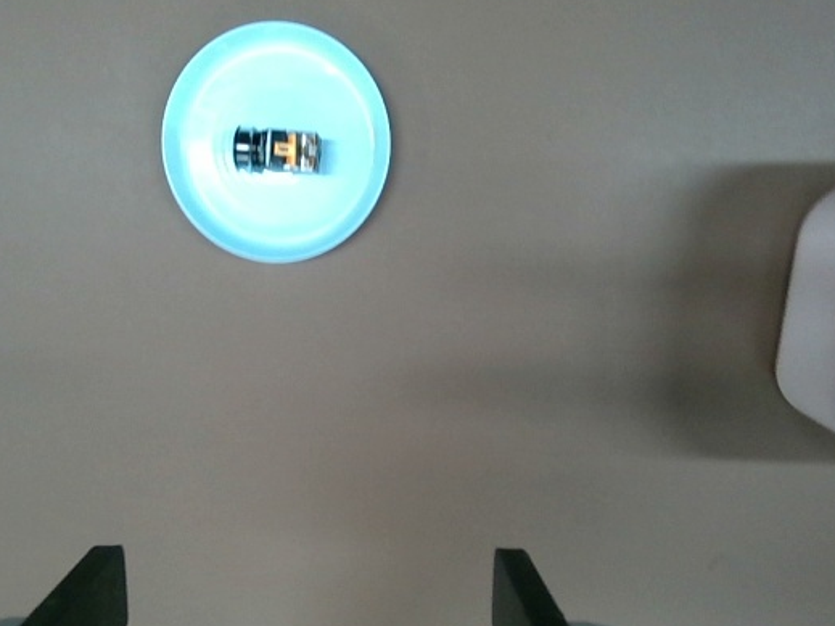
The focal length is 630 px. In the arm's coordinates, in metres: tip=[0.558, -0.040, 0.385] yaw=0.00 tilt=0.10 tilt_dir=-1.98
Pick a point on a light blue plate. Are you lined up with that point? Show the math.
Light blue plate: at (264, 74)
Spot straight below the gripper: (356, 335)
Offset right in the image ≈ -0.070 m
Offset up in the image ≈ 0.215 m
Image right, in the arm's axes = (cos(yaw), sin(yaw)) = (cos(0.00), sin(0.00)) = (1.000, 0.000)
Image up, in the arm's axes = (-sin(yaw), cos(yaw)) = (0.000, 1.000)
Move = offset right × image right + offset up × image up = -0.070 × (1.000, 0.000) + 0.215 × (0.000, 1.000) = (-0.070, 0.215) m
New position = tip + move = (0.558, -0.040) + (-0.070, 0.215) = (0.488, 0.175) m
Length of the move = √((-0.070)² + 0.215²) = 0.226 m
Lined up (within 0.02 m)? 0.226 ≥ 0.02, so no
